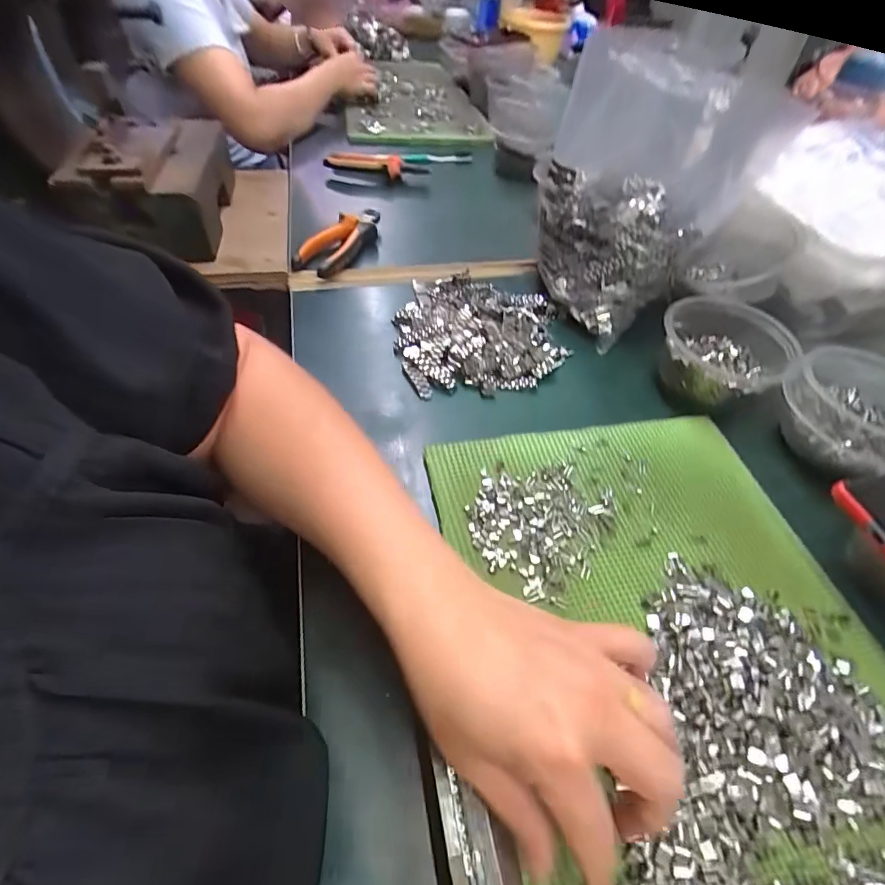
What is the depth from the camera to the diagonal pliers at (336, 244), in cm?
56.1
